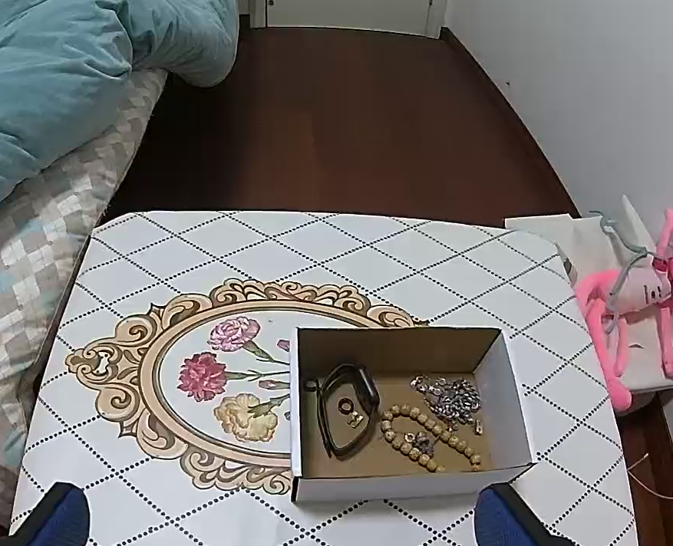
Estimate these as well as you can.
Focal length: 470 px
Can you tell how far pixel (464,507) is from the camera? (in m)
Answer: 0.35 meters
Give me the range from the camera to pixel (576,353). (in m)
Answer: 0.46 meters
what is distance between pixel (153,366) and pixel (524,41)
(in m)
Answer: 1.64 meters
